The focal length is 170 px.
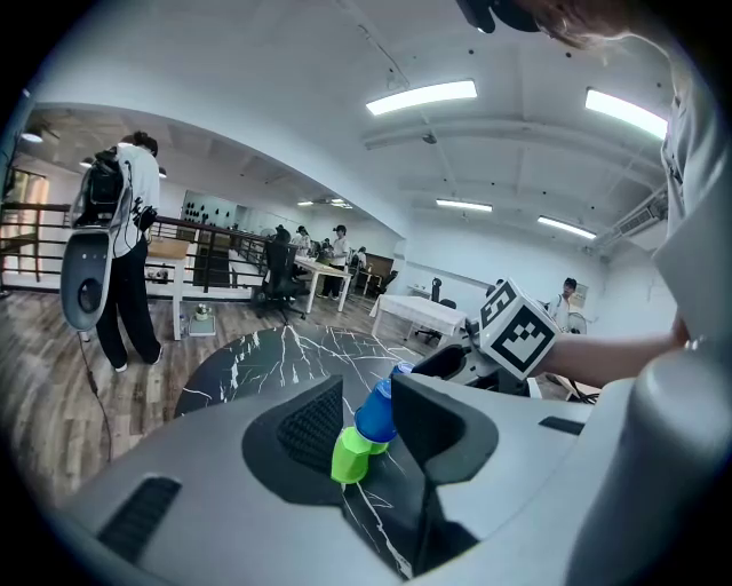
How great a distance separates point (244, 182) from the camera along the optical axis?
3.91 m

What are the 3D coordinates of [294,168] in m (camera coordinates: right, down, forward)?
(-1.073, -1.805, 2.120)

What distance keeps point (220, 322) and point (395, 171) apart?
433.9 cm

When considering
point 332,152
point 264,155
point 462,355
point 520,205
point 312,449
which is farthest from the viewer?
point 520,205

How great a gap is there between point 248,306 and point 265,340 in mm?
2125

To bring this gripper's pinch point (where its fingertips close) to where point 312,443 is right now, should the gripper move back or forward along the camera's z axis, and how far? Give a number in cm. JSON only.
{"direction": "back", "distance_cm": 4.8}

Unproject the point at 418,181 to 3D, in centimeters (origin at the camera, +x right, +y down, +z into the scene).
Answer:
(122.1, -267.4, 370.0)

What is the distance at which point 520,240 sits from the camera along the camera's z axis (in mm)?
3422

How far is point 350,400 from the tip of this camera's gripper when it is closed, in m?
0.33

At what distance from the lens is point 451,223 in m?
4.42

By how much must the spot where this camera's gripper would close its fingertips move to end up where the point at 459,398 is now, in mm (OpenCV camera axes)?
(30, -9, -50)

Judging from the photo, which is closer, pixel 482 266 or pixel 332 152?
pixel 332 152

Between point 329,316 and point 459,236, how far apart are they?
3.97 metres

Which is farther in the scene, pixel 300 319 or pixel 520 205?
pixel 520 205

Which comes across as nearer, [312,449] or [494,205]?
[312,449]

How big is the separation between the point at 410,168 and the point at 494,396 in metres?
4.32

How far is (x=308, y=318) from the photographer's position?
243.3cm

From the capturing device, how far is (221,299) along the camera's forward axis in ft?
6.26

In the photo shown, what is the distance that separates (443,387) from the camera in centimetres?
7.2

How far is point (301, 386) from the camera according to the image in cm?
7.5

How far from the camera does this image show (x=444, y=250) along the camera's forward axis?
4.52m

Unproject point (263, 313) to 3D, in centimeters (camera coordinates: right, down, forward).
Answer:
(-138.7, 28.8, 210.1)

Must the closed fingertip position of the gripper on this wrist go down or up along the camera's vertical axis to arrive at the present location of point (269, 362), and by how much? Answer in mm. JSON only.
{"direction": "down", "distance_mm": 130}

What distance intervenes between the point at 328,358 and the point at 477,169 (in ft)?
12.90

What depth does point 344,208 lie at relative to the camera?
520.1 cm

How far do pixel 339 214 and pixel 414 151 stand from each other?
3131 millimetres

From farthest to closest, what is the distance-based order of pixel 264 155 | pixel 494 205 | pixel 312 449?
pixel 494 205 > pixel 264 155 > pixel 312 449
